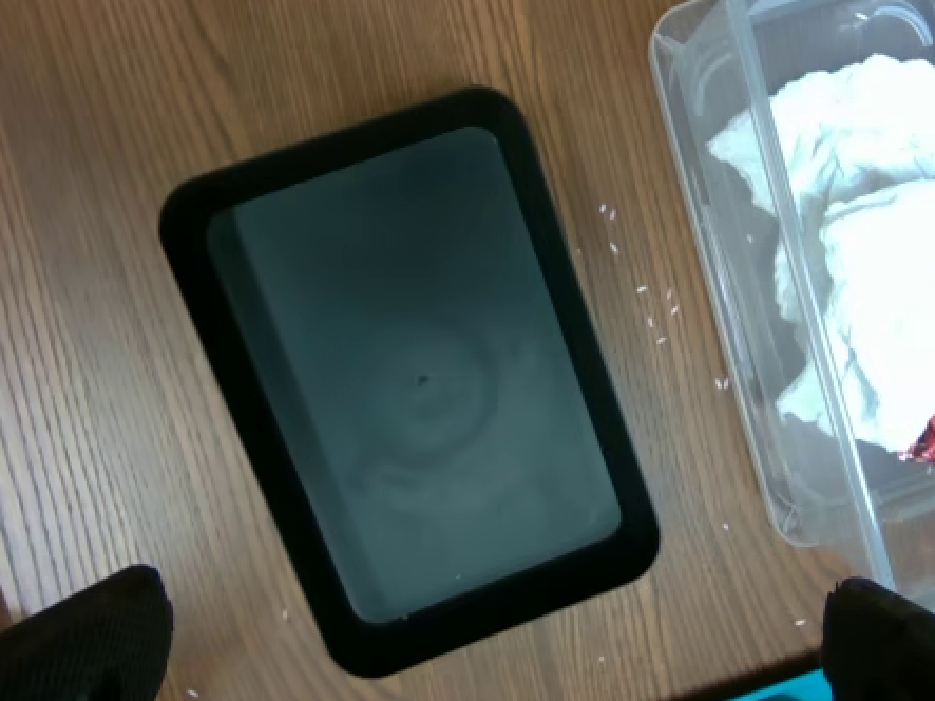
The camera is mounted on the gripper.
- What left-right and up-down translation of the end effector aligns it with the teal tray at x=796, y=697, leaving depth alone?
- right 18.7 centimetres, down 30.5 centimetres
- What distance along the pointing axis separates the jaws from the teal tray?
- 22.2 centimetres
